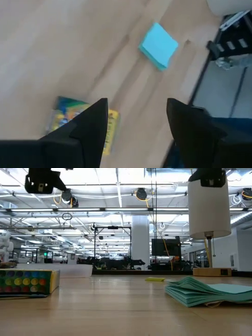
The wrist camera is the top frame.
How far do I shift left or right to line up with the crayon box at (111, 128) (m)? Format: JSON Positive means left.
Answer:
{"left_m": 0.029}
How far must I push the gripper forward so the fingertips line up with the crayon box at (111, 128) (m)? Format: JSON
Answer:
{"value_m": 0.131}
